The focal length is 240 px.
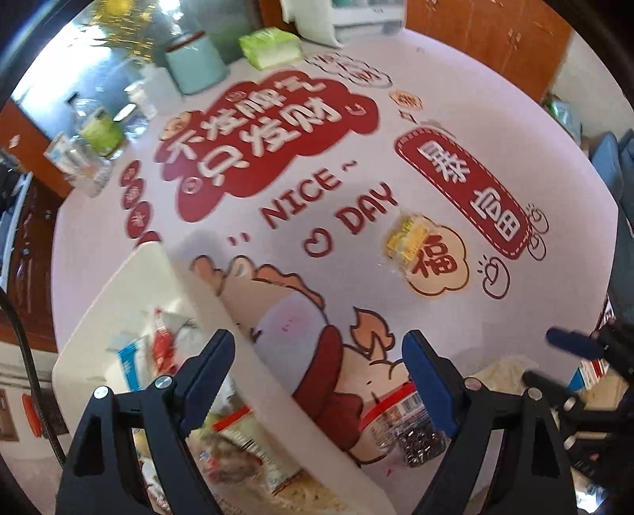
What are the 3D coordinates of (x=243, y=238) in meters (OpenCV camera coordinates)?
(-0.074, -0.031, 0.242)

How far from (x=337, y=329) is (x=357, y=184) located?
5.96 inches

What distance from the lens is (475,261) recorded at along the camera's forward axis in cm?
21.0

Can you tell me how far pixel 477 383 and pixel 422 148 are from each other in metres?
0.28

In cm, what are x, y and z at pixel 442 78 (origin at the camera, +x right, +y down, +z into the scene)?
(24.7, -37.1, 31.6)

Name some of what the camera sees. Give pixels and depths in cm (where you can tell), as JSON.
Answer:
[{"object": "white bin", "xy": [253, 348]}, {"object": "pink printed cover", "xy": [456, 130], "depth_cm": 26.7}]

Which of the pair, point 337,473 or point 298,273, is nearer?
point 337,473

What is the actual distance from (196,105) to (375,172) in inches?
14.80

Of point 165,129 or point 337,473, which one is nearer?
point 337,473

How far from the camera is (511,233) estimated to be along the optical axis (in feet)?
0.70

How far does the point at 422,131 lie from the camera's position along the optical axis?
26.9 cm

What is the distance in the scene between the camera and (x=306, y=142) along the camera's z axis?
0.28 meters

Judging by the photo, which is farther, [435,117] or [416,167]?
[435,117]

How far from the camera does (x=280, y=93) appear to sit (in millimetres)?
324

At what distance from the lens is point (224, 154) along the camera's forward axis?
287 millimetres

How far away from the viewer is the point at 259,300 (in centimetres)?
22.0

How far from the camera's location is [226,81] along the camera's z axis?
36.9 cm

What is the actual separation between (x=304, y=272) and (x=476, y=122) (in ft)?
1.18
